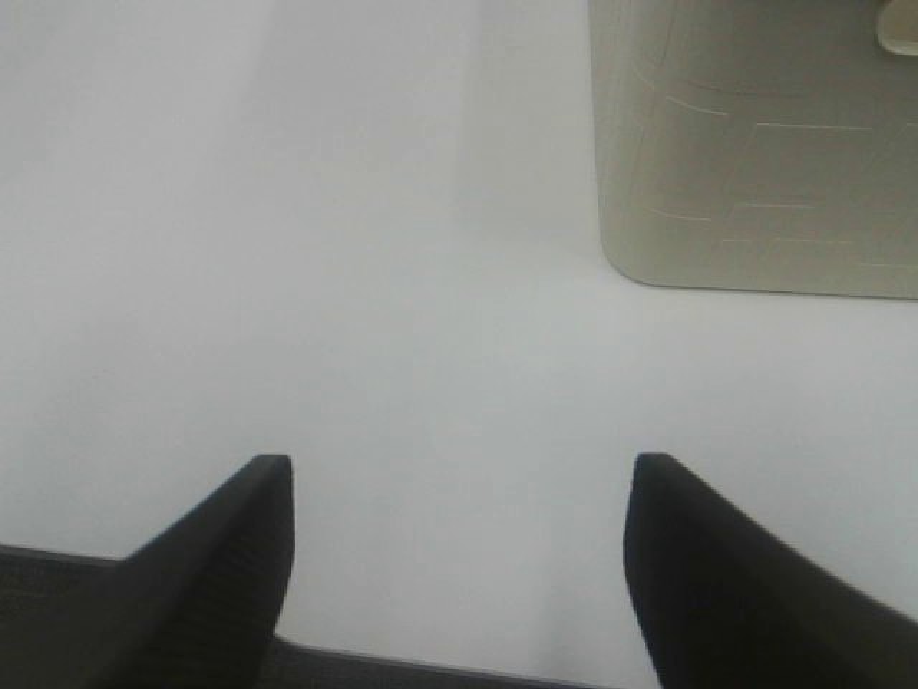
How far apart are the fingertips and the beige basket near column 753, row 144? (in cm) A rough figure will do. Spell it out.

twenty-five centimetres

